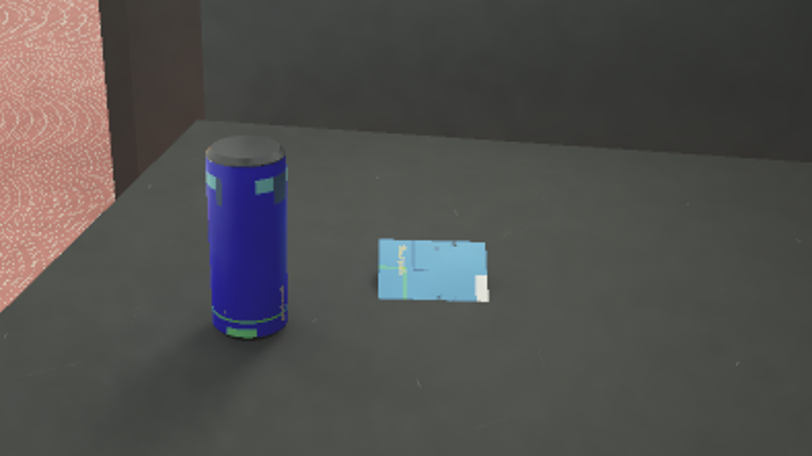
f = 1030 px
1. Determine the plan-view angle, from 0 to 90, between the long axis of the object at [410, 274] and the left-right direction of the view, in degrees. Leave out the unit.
1
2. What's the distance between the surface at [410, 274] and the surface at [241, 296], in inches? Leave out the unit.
6.0
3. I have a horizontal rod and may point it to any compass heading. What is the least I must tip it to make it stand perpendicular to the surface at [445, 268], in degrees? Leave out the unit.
60
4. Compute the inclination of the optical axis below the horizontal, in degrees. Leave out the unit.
24
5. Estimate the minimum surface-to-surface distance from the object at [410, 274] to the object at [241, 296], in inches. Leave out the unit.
3.0
